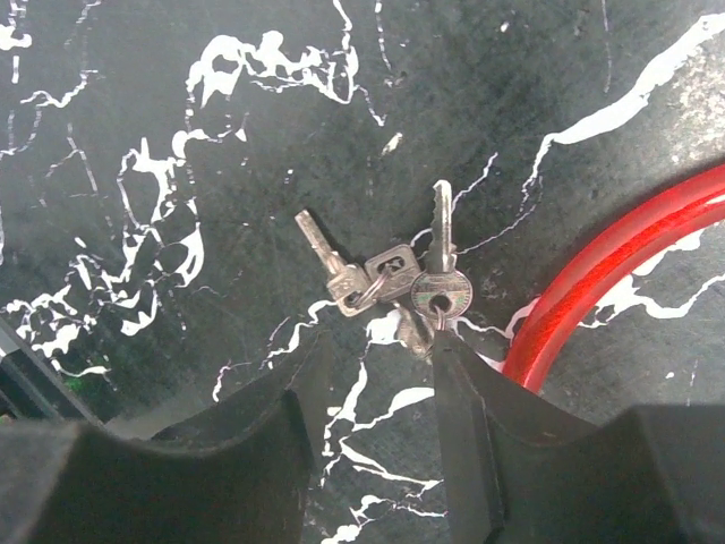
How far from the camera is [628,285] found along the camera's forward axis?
0.136m

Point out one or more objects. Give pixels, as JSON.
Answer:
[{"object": "red cable lock", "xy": [655, 221]}]

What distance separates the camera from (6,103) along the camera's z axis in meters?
0.219

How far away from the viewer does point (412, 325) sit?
170 mm

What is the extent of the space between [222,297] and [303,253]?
0.152ft

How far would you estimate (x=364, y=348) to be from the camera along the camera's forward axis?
0.599 feet

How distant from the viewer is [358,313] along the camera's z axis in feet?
0.578

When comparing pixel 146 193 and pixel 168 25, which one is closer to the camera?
pixel 168 25

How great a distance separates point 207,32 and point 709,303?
17.5 centimetres

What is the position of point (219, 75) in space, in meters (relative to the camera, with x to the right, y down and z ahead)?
(-0.049, -0.067, 0.170)

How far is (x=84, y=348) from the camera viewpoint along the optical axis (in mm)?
258

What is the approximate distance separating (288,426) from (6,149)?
22.3 centimetres

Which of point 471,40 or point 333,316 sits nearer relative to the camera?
point 471,40

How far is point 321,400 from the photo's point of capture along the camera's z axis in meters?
0.128

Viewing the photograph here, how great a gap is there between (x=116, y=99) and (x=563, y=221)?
6.67 inches

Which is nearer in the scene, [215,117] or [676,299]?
[676,299]

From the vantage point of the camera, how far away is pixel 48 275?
0.818ft

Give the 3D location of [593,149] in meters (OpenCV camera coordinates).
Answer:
(0.062, -0.033, 0.128)
